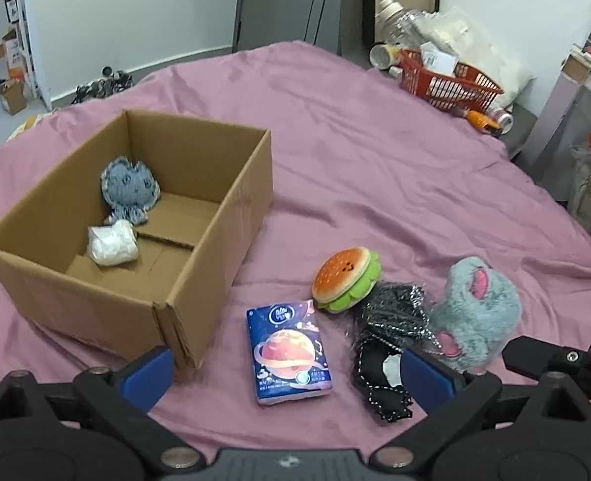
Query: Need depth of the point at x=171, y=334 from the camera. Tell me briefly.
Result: Somewhere near 7.3 in.
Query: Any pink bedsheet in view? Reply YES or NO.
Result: YES
